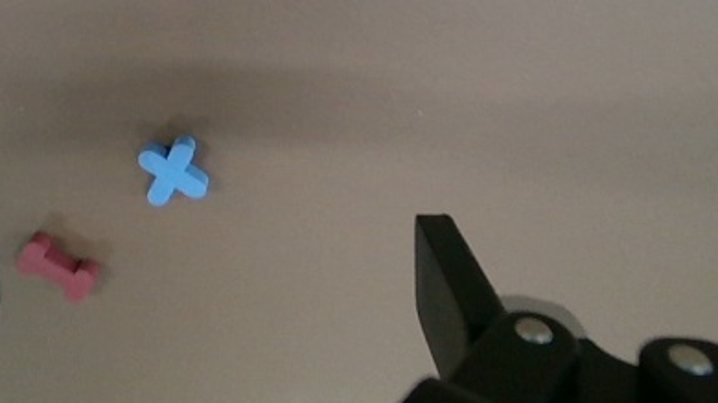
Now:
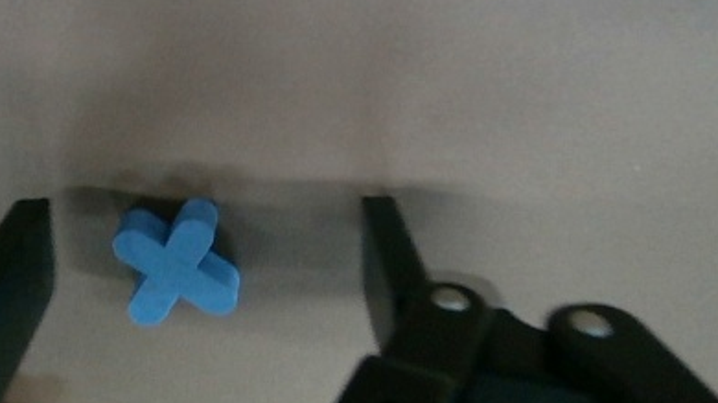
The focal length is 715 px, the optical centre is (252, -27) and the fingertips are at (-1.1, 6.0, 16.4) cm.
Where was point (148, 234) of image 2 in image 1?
[157, 153]
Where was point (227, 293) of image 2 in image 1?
[201, 185]
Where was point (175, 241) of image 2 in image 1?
[172, 157]
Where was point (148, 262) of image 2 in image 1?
[157, 168]
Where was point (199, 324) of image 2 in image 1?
[187, 204]
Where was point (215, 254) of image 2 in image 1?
[193, 164]
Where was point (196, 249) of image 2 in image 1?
[183, 161]
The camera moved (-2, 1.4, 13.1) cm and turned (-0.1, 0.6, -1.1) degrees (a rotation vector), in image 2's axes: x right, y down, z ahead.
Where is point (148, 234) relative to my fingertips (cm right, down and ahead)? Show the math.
In image 1: (157, 153)
Lens distortion: small
Without the rotation = (157, 153) rotated by (0.1, -0.6, 1.1) degrees = (146, 150)
Parallax in y = 150 − 234 = -84 px
Pixels from centre = 150 − (-27) = 177 px
Depth = (focal length × move down − pixels from centre × move ahead) / parallax = (715 × 1.4 − 177 × 13.1) / (-84) = (1001 − 2318.7) / (-84) = -1317.7 / (-84) = 15.7 cm
Right of the camera = (x − centre x) × depth / focal length = (148 − 252) × 15.7 / 715 = -2.3 cm
Down from the camera = (y − centre y) × depth / focal length = (234 − (-27)) × 15.7 / 715 = 5.7 cm
Offset = (right, down, depth) − fingertips = (-2.3, 5.7, 15.7) − (-1.1, 6.0, 16.4) = (-1.2, -0.3, -0.7) cm
Between the fingers? yes
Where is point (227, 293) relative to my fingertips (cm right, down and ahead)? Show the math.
In image 1: (201, 185)
Lens distortion: small
Without the rotation = (201, 185) rotated by (0.1, -0.6, 1.1) degrees = (189, 183)
Parallax in y = 183 − 293 = -110 px
Pixels from centre = 183 − (-27) = 210 px
Depth = (focal length × move down − pixels from centre × move ahead) / parallax = (715 × 1.4 − 210 × 13.1) / (-110) = (1001 − 2751) / (-110) = -1750 / (-110) = 15.9 cm
Right of the camera = (x − centre x) × depth / focal length = (227 − 252) × 15.9 / 715 = -0.6 cm
Down from the camera = (y − centre y) × depth / focal length = (293 − (-27)) × 15.9 / 715 = 7.1 cm
Offset = (right, down, depth) − fingertips = (-0.6, 7.1, 15.9) − (-1.1, 6.0, 16.4) = (0.5, 1.1, -0.5) cm
Between the fingers? maybe
